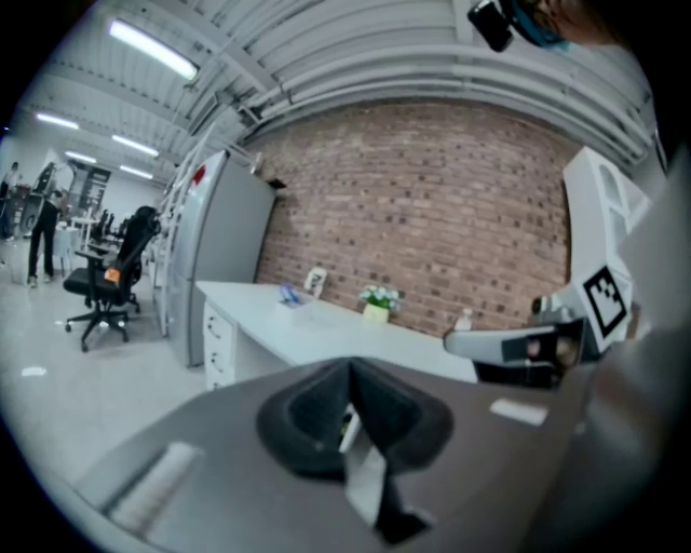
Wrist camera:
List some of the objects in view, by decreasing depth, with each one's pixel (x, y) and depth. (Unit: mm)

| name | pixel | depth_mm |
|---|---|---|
| yellow flower pot | [371, 312] | 790 |
| white bottle | [464, 323] | 637 |

